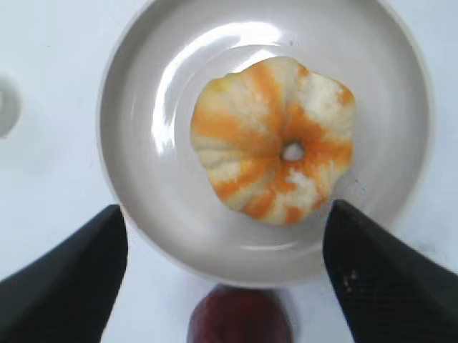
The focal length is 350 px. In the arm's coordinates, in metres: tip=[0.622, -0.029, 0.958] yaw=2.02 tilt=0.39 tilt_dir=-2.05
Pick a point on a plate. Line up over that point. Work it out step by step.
Plate: pixel (137, 86)
Going straight down, the gripper lands at: (269, 173)
Offset right in the picture ≈ -0.100 m
Offset up in the picture ≈ 0.064 m
Picture right, in the arm's axes = (cos(yaw), sin(yaw)) = (cos(2.02), sin(2.02)) = (-0.434, 0.901)
Picture up, in the arm's axes = (-sin(yaw), cos(yaw)) = (-0.901, -0.434)
Move = offset right × picture right + offset up × picture up = -0.100 × (-0.434, 0.901) + 0.064 × (-0.901, -0.434) = (-0.014, -0.118) m
New position = tip + move = (0.622, -0.029) + (-0.014, -0.118) = (0.608, -0.147) m
Distance to move = √((-0.014)² + (-0.118)²) = 0.119 m
Lined up before moving (within 0.02 m)? 0.119 ≥ 0.02, so no
